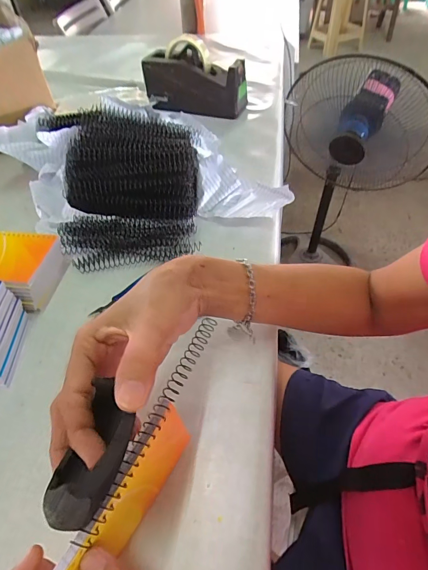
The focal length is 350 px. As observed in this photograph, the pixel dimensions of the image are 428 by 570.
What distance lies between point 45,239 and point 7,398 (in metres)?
0.182

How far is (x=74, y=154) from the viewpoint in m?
0.452

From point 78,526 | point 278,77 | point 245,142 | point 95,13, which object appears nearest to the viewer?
point 78,526

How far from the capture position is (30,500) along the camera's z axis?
27.6 cm

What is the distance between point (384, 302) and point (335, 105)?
0.692 meters

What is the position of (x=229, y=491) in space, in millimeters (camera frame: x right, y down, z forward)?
(12, 165, 279)

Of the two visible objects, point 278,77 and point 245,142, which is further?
point 278,77

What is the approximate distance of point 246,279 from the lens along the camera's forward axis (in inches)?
11.87

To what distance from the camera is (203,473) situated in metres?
0.287

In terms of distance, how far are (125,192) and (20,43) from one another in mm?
306

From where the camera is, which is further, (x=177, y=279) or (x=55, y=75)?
(x=55, y=75)

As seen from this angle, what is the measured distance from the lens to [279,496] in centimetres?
99.0

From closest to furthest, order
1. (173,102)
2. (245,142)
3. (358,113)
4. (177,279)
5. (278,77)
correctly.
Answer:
(177,279) → (245,142) → (173,102) → (278,77) → (358,113)

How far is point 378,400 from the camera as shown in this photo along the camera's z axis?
497 mm

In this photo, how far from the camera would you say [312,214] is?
5.557 ft

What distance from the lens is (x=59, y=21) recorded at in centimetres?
126.5

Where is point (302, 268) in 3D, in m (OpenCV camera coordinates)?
(0.086, -0.016, 0.343)

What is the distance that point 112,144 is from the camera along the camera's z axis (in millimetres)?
464

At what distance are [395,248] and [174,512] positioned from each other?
151.3 centimetres

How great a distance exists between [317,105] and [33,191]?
26.95 inches

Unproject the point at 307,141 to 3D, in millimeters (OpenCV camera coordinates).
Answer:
(264, -409, 995)

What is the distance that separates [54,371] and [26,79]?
1.581 ft

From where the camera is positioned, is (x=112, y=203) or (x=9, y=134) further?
(x=9, y=134)
